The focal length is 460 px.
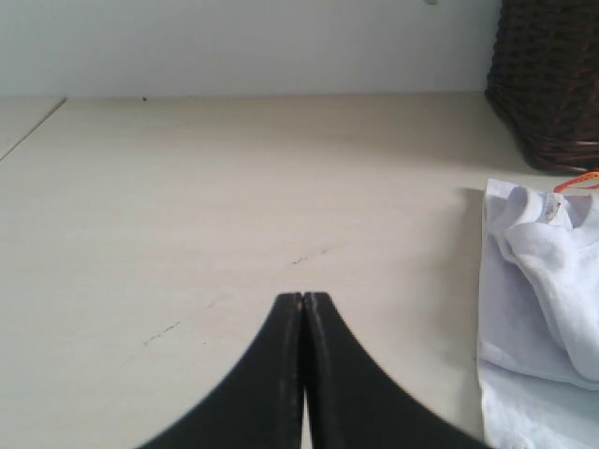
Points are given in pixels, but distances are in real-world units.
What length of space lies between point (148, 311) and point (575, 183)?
1.334 ft

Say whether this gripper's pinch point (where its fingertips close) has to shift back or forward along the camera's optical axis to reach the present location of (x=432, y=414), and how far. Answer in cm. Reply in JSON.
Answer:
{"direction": "back", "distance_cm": 5.3}

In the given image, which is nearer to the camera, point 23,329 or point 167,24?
point 23,329

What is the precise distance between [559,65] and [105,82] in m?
0.583

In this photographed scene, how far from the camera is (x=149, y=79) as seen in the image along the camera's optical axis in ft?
2.213

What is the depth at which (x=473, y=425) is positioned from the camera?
0.266m

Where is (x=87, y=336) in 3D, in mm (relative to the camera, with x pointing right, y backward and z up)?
(-149, -330, -94)

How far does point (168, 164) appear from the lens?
1.728 feet

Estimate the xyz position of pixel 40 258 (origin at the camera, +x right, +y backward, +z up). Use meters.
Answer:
(-0.221, -0.400, -0.047)

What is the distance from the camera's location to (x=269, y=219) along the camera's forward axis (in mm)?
434

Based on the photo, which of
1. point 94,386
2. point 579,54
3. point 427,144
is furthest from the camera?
point 427,144

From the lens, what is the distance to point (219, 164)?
52.2cm

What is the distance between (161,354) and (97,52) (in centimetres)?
50.0

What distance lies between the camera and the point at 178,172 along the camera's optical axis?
510mm

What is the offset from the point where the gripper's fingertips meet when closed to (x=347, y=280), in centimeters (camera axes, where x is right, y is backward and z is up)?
(3.8, -24.4, -2.9)

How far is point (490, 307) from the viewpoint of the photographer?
0.329 metres

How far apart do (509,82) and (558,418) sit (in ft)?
1.323

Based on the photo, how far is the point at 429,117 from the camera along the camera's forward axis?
1.961ft

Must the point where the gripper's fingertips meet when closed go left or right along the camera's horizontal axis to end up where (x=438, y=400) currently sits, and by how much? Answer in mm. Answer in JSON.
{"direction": "right", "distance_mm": 83}

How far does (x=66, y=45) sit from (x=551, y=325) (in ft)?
2.195

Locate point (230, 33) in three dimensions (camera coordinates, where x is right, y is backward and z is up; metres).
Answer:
(-0.091, -0.629, 0.232)

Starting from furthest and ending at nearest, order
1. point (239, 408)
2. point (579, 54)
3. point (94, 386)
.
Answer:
1. point (579, 54)
2. point (94, 386)
3. point (239, 408)

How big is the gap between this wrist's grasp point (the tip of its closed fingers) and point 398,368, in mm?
203

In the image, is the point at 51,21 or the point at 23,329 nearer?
the point at 23,329

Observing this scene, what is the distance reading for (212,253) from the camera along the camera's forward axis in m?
0.398

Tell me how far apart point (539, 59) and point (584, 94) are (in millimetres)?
77
